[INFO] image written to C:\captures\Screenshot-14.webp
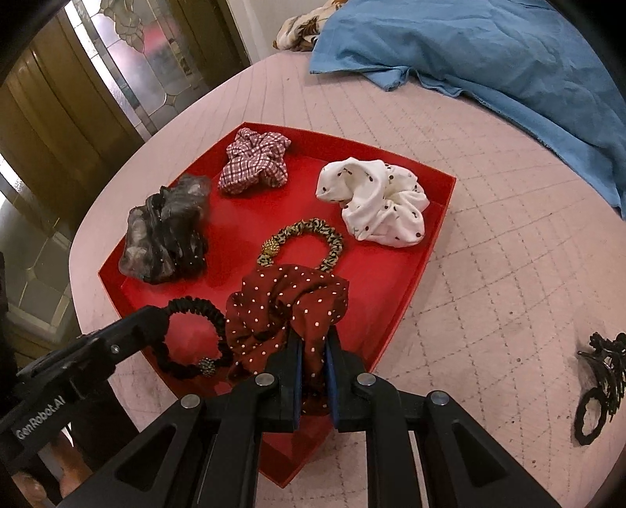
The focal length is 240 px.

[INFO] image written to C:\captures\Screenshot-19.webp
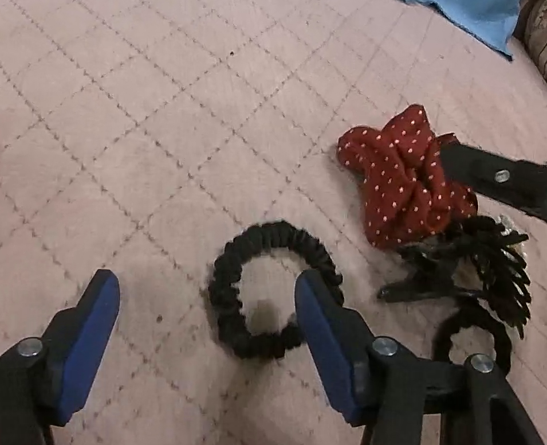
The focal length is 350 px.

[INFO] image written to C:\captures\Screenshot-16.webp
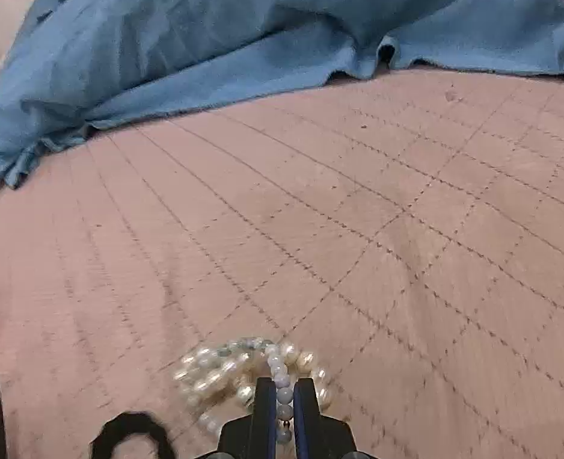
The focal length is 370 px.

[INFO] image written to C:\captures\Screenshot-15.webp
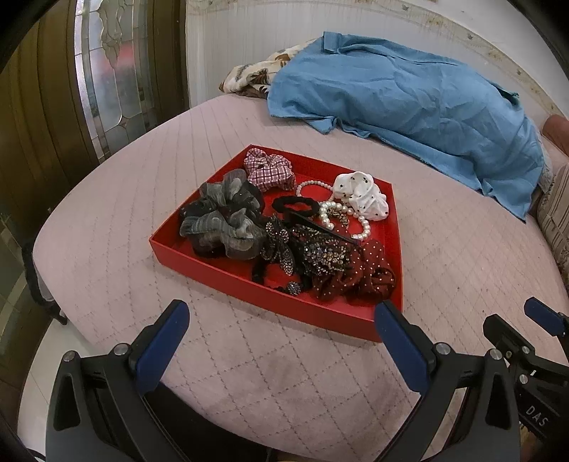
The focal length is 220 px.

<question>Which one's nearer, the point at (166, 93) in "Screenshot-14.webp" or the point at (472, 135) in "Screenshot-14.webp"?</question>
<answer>point at (472, 135) in "Screenshot-14.webp"</answer>
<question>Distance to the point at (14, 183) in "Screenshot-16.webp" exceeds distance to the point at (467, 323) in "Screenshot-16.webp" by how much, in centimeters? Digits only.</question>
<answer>30.8</answer>
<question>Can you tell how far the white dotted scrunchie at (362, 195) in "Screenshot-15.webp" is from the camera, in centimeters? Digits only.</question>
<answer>25.3</answer>
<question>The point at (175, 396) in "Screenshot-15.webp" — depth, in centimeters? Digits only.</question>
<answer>12.7</answer>
